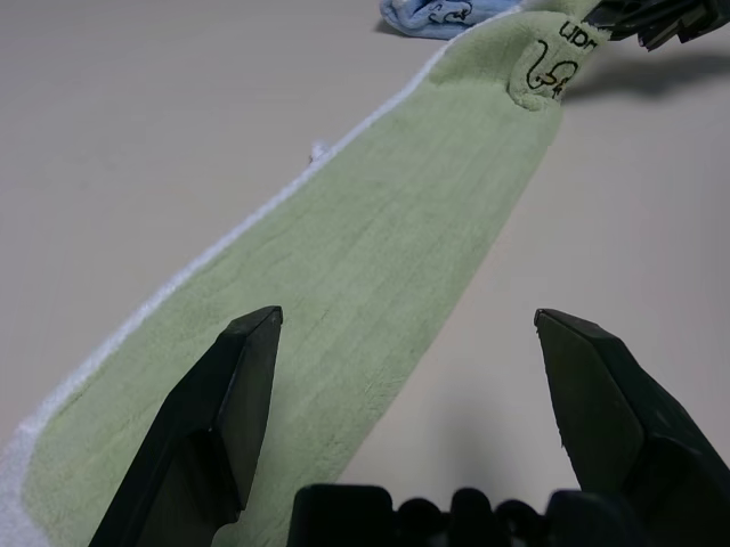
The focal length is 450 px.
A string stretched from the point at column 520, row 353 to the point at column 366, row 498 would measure 5.9 in.
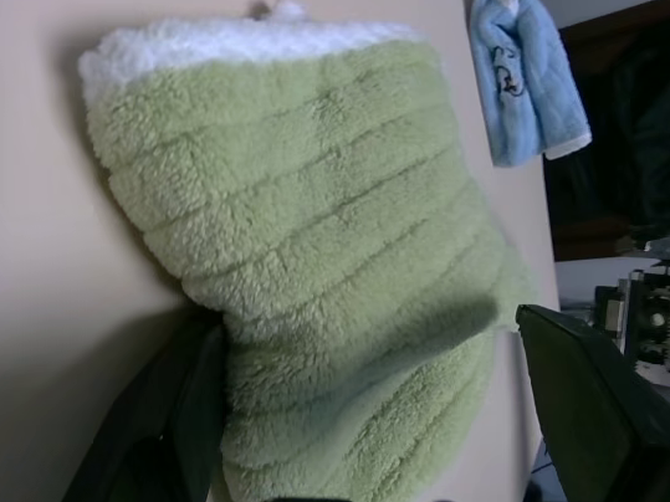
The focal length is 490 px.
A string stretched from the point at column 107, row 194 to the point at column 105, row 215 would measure 0.2 in.
